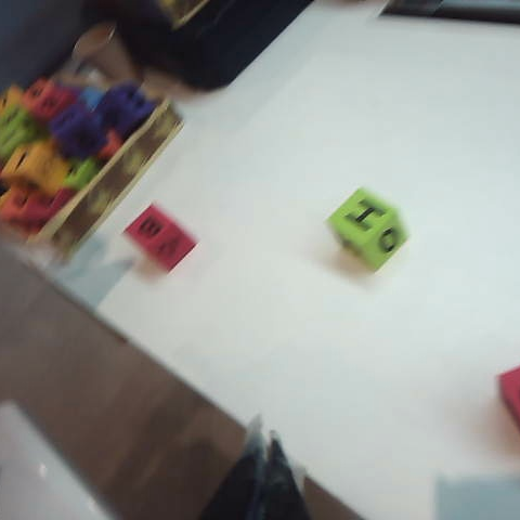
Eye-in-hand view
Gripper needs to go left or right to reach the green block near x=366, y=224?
right
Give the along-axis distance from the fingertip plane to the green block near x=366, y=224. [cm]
roughly 34.2 cm
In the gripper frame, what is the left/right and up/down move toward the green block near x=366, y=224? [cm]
right 5.2 cm, down 12.9 cm
